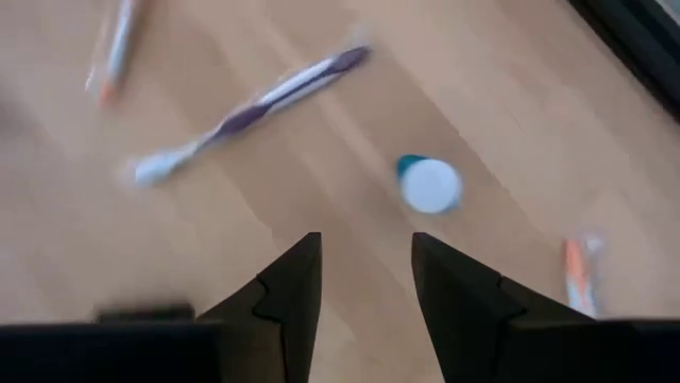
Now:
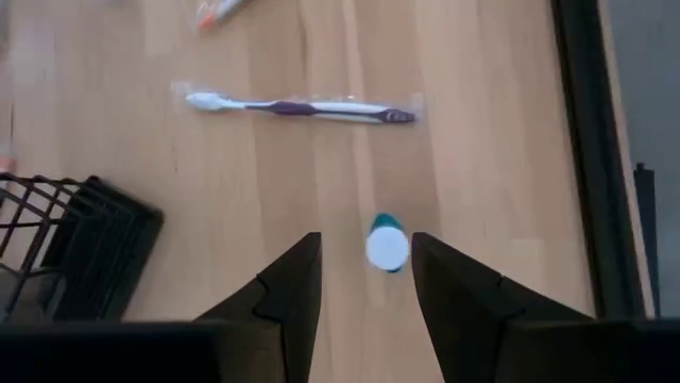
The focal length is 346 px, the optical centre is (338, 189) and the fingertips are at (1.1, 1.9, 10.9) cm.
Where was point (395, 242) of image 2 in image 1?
[436, 173]
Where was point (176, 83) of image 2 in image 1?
[119, 169]
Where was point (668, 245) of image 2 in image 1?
out of view
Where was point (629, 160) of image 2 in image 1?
out of view
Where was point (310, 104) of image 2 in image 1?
[257, 104]
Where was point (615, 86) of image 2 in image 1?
out of view
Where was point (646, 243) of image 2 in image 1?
out of view
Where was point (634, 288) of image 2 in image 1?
out of view
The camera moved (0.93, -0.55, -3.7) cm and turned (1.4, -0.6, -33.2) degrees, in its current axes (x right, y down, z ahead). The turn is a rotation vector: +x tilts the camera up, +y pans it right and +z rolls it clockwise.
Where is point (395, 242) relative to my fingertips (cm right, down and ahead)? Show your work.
Match in image 1: (436, 173)
Lens distortion: small
Corrected for the turn = (436, 173) rotated by (-1.4, 0.6, 33.2) degrees = (430, 238)
Disparity in x = 430 - 395 = 35 px
Pixels from centre = 430 - 338 = 92 px
Depth = (focal length · move right - pixels from centre · move ahead) / disparity = (346 · 0.93 - 92 · (-3.7)) / 35 = (321.78 - (-340.4)) / 35 = 662.18 / 35 = 18.9 cm
Right of the camera = (x - centre x) · depth / focal length = (395 - 338) · 18.9 / 346 = 3.1 cm
Down from the camera = (y - centre y) · depth / focal length = (242 - 189) · 18.9 / 346 = 2.9 cm
From the fingertips = (right, down, depth) - fingertips = (3.1, 2.9, 18.9) - (1.1, 1.9, 10.9) = (2.0, 1.0, 8.0) cm
Between the fingers? no
